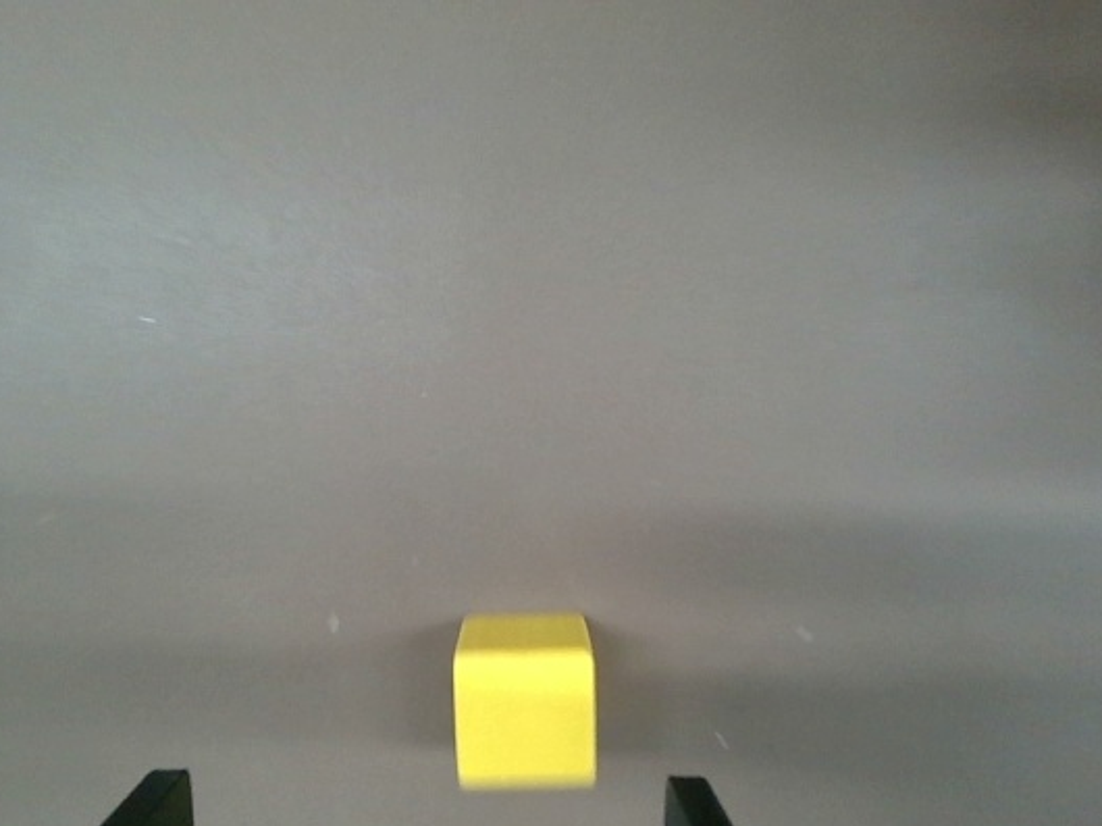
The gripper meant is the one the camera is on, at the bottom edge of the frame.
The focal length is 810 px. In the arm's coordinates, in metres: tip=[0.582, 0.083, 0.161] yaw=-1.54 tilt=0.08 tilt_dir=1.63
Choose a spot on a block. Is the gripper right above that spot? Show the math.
Block: at (522, 666)
Where the gripper would land: (492, 598)
Gap right in the image ≈ 0.015 m
Gap up in the image ≈ -0.009 m
Image right, in the arm's axes = (cos(yaw), sin(yaw)) = (cos(-1.54), sin(-1.54)) = (0.031, -1.000)
Image up, in the arm's axes = (-sin(yaw), cos(yaw)) = (1.000, 0.031)
Move = gap right · image right + gap up · image up = 0.015 · (0.031, -1.000) + (-0.009) · (1.000, 0.031) = (-0.009, -0.015) m
Target = tip + move = (0.582, 0.083) + (-0.009, -0.015) = (0.573, 0.068) m
Distance to move = √((-0.009)² + (-0.015)²) = 0.017 m
Lined up (within 0.02 m)? 0.017 < 0.02, so yes
